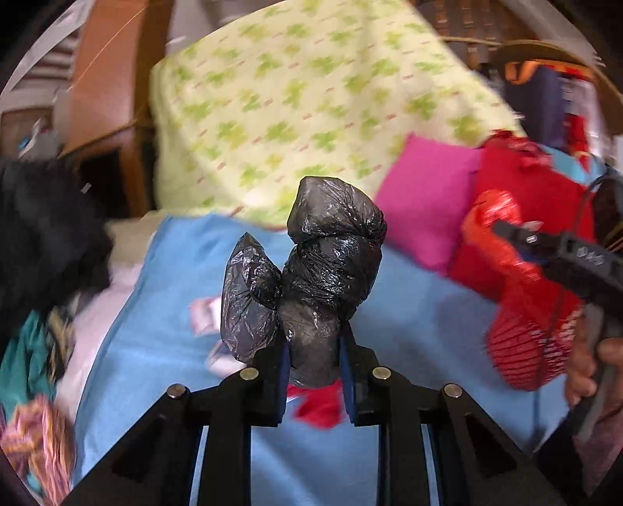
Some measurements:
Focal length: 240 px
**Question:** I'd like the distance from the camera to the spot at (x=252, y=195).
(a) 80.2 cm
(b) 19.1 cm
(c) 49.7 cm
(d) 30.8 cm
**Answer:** a

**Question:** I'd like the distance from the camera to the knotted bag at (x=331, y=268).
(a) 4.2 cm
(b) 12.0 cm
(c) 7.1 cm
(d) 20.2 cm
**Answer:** b

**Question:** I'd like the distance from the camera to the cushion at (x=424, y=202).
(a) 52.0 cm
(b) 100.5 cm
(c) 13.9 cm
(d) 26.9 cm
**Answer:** a

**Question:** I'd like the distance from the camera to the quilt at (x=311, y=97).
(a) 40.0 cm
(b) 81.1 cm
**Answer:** b

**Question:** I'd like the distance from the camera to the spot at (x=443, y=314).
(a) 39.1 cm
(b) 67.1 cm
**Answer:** a

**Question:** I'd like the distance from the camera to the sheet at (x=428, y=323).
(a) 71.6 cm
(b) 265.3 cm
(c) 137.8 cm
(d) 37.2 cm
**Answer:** d

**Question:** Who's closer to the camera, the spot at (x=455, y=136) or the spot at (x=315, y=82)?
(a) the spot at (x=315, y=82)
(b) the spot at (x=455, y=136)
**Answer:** b

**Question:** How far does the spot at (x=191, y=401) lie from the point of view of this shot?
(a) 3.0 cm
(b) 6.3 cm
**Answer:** b

